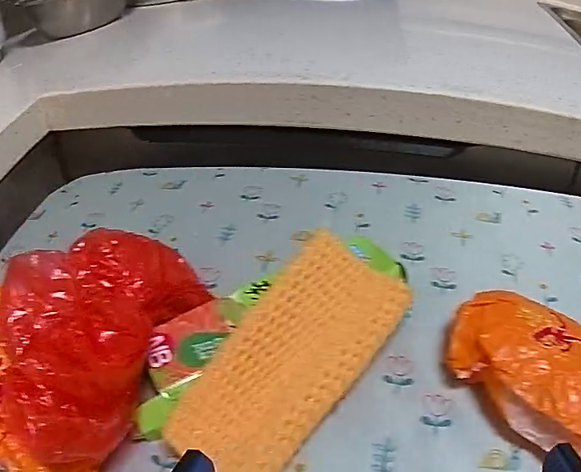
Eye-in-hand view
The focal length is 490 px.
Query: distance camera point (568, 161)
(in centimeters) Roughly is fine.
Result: The distance from the camera to point (568, 161) is 37 centimeters.
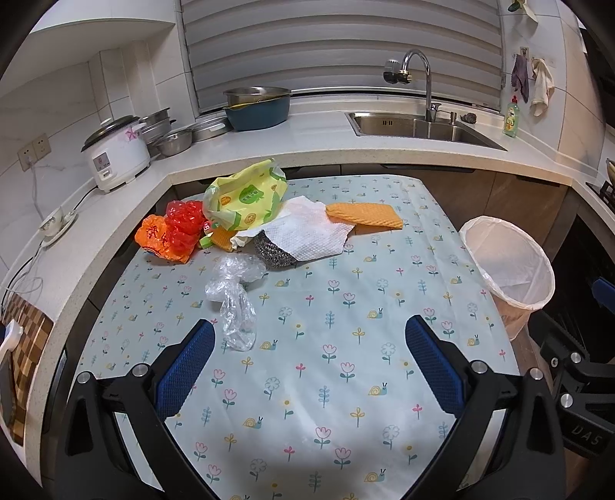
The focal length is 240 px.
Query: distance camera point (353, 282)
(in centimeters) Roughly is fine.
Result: The distance from the camera to point (353, 282) is 32 centimeters.
